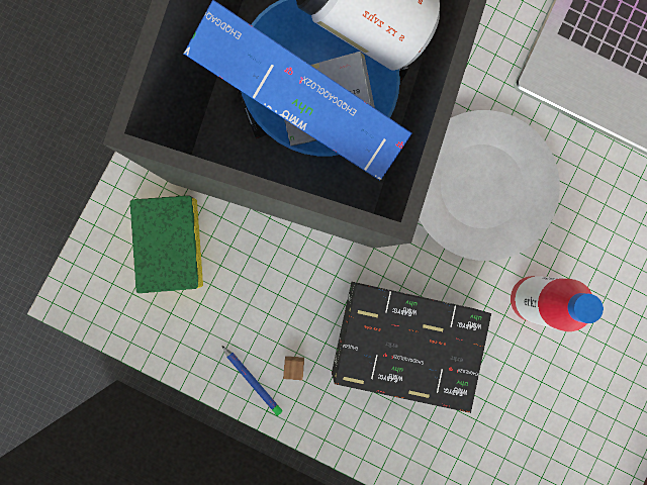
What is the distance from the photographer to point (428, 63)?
22.87 inches

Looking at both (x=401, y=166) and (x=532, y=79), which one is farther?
(x=532, y=79)

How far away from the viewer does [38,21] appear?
4.390 ft

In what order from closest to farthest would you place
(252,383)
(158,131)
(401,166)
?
1. (158,131)
2. (401,166)
3. (252,383)

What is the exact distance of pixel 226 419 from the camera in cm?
132.8

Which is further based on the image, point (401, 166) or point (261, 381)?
point (261, 381)

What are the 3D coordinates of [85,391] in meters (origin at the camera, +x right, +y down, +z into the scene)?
(-0.599, 0.375, 1.315)

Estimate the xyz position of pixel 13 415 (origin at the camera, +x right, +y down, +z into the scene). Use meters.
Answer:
(-0.774, 0.433, 1.305)

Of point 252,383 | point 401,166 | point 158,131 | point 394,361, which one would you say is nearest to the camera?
point 158,131

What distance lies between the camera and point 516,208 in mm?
651

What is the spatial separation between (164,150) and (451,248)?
36.5 cm

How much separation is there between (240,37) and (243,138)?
220mm

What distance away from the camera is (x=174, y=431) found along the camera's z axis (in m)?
1.19

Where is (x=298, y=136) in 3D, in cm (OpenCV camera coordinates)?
(-2.4, -10.1, 50.2)

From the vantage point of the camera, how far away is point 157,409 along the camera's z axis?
1265mm

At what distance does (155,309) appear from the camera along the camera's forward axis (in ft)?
2.07

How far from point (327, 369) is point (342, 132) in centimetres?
31.5

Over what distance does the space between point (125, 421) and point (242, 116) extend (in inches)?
31.29

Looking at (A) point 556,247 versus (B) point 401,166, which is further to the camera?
(A) point 556,247

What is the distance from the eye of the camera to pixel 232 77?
432 millimetres

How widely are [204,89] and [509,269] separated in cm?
42.7

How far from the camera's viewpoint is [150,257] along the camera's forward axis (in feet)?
1.96

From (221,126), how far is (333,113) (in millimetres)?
240
